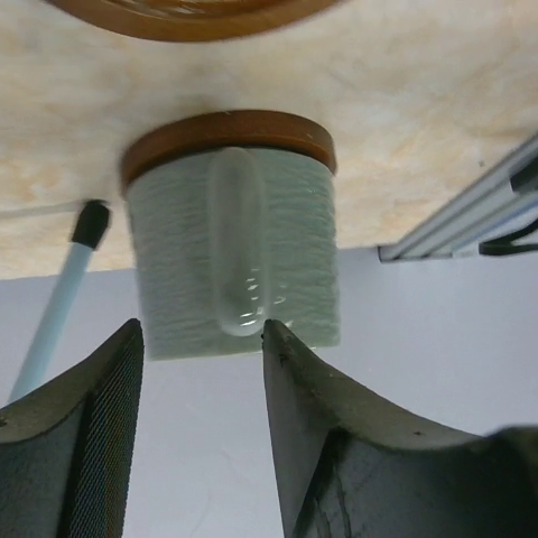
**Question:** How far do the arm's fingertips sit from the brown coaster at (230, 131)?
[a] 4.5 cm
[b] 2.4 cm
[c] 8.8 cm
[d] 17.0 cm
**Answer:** c

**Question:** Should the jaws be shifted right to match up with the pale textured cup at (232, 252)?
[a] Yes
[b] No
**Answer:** a

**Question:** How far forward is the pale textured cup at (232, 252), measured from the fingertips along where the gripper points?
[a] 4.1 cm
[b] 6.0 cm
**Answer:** a

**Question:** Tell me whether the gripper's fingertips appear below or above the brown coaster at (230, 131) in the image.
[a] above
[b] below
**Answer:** b

